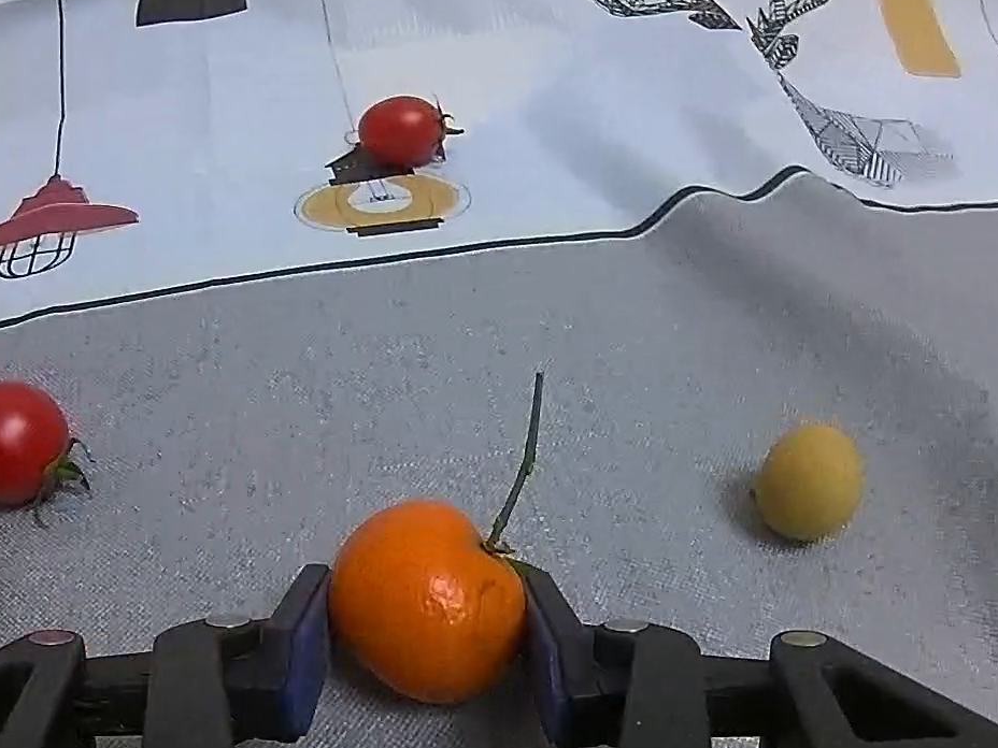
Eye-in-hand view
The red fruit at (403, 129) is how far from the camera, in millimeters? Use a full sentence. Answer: Seen from the camera, the red fruit at (403, 129) lies at a depth of 314 millimeters.
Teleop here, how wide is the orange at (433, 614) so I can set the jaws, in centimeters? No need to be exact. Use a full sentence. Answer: The estimated width of the orange at (433, 614) is 3 centimeters.
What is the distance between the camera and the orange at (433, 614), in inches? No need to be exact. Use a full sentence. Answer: Looking through the camera, the orange at (433, 614) is about 5 inches away.
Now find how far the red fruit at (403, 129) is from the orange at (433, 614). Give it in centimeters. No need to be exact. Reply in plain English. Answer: Straight-line distance, the orange at (433, 614) to the red fruit at (403, 129): 24 centimeters.
